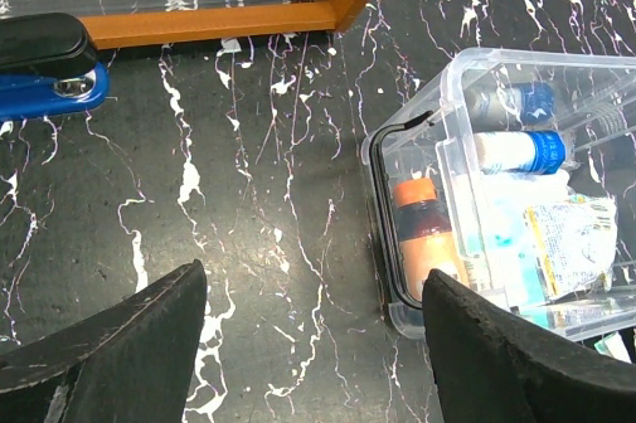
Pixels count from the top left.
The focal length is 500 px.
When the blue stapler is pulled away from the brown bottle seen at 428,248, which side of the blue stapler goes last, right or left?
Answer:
Right
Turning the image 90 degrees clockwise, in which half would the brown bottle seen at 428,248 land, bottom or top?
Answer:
Bottom
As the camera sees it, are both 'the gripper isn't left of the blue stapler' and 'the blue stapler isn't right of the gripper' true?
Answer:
Yes
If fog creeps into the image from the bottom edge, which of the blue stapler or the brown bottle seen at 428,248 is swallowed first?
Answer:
The brown bottle
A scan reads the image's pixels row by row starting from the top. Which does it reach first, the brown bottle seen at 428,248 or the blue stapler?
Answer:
The blue stapler
